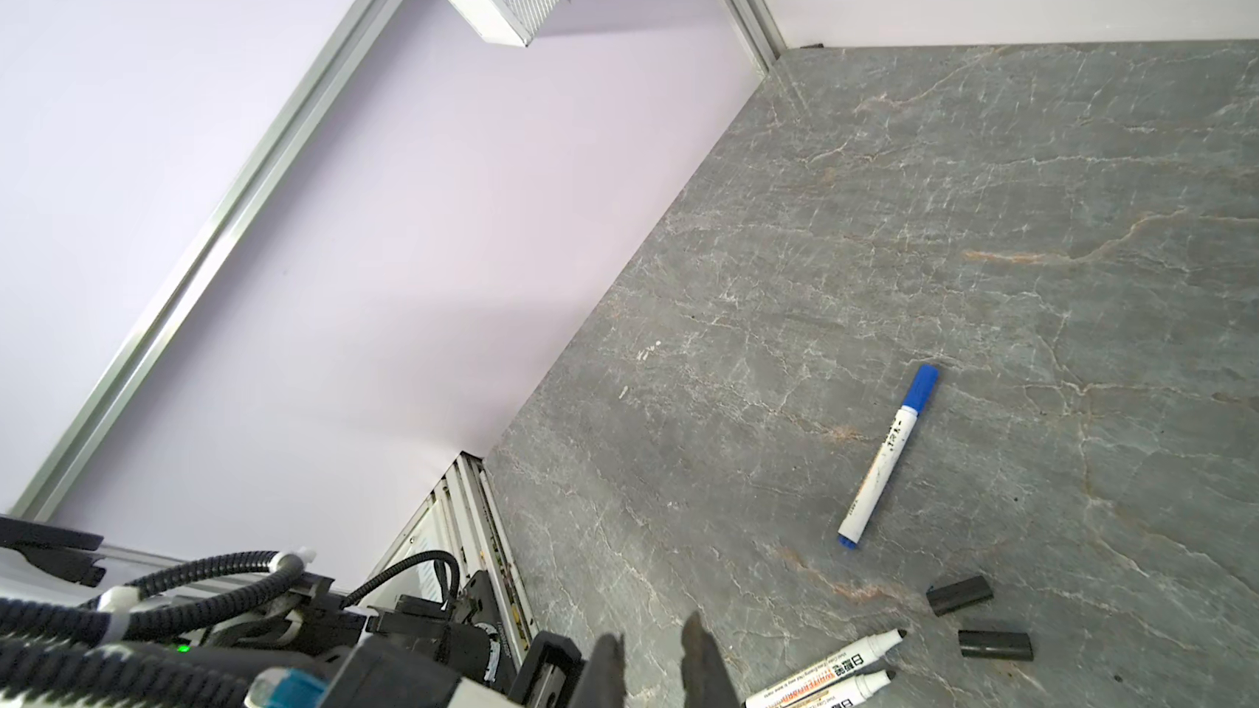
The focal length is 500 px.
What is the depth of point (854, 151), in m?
0.52
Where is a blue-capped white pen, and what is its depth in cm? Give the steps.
Pixel: (925, 380)
Edges: (843, 545), (930, 365)
Span in pixels = sqrt((930 - 843)**2 + (545 - 365)**2) = 200 px
Actual span ~ 14.0 cm
Depth = focal length * actual span / span in pixels = 500 * 14.0 / 200 = 35.0 cm
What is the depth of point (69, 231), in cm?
47.0
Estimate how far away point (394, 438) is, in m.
0.70
